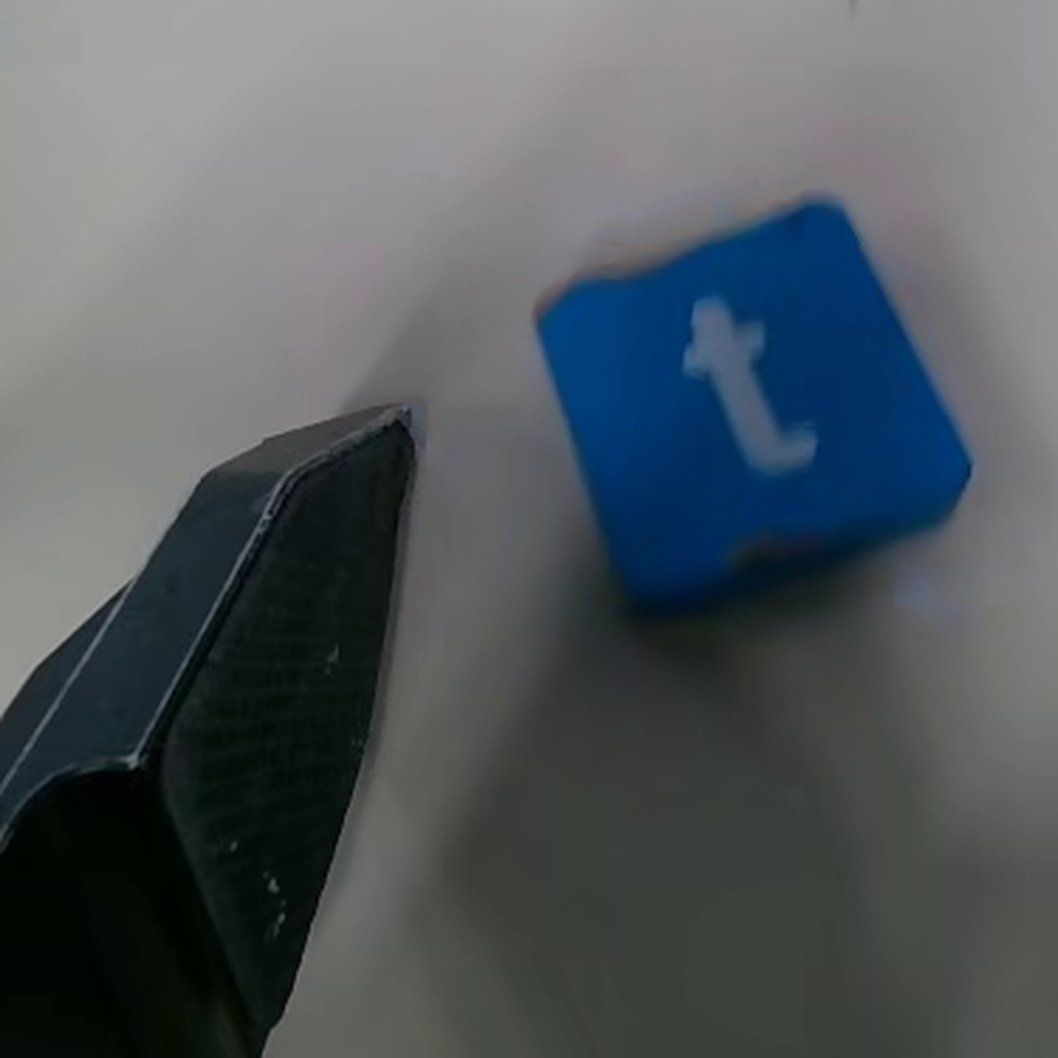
[request] How much jaw opening does the blue block require? Roughly is fine. Use a full sentence.
[reply] In reality, the blue block is 1 inch wide.
[request] Depth of the blue block from the viewer? Roughly is fine. Use a full sentence.
[reply] Seen from the camera, the blue block lies at a depth of 4 inches.
